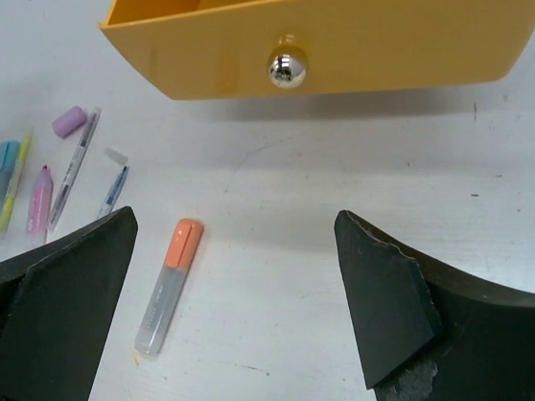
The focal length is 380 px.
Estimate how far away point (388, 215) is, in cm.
28.9
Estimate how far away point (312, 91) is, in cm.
23.4
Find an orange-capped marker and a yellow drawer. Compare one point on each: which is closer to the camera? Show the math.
Orange-capped marker: pixel (166, 286), depth ≈ 32.6 cm
Yellow drawer: pixel (394, 32), depth ≈ 17.9 cm
Depths: 17.9 < 32.6
Closer: yellow drawer
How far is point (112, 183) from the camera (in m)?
0.409
